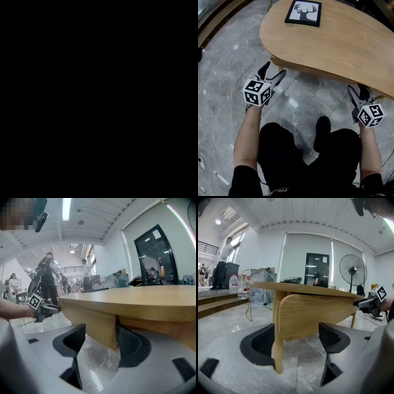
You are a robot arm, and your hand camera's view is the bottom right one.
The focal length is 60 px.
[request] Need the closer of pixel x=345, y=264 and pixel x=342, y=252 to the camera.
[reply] pixel x=345, y=264
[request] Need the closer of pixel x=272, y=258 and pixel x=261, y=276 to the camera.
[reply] pixel x=261, y=276
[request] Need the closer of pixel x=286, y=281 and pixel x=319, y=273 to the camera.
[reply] pixel x=319, y=273
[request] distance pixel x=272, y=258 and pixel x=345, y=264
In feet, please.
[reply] About 6.8 ft, straight-line.
